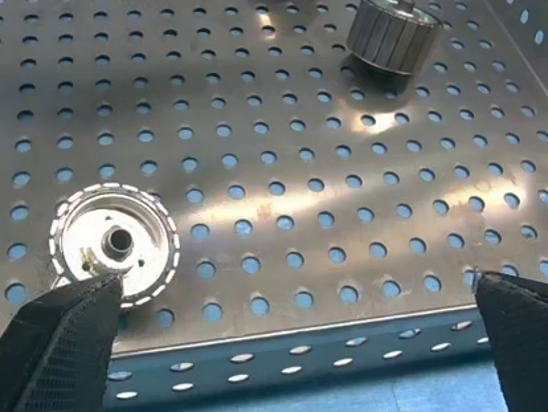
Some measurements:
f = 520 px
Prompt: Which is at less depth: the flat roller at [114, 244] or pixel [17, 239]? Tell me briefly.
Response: Pretty sure it's the flat roller at [114, 244].

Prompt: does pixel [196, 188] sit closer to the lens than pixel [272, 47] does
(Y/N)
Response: Y

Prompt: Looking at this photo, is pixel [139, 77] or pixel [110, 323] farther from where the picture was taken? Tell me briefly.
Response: Pixel [139, 77], I'd say.

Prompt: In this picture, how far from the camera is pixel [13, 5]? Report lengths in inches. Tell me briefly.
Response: Around 9.7 inches.

